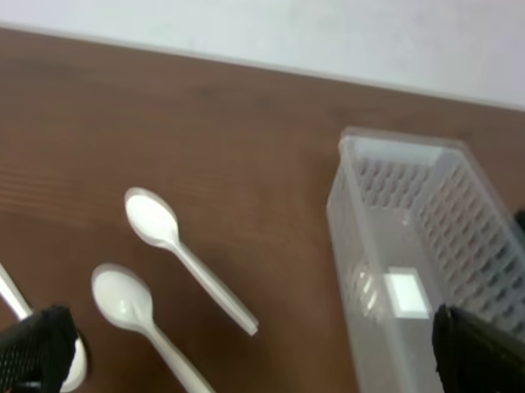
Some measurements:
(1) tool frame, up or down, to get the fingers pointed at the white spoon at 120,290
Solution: down
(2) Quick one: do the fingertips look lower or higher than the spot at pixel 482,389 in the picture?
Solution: higher
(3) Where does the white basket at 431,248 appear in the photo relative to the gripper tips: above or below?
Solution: above
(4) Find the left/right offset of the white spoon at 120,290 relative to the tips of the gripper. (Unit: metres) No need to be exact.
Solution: 0.11 metres to the left
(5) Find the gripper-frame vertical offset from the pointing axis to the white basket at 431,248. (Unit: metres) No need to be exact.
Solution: 0.15 metres down
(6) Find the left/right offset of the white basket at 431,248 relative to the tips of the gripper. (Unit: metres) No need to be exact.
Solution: 0.18 metres to the right
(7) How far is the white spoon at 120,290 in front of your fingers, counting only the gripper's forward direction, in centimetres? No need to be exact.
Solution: 17 centimetres
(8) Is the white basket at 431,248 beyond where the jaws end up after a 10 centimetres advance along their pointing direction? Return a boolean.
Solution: true
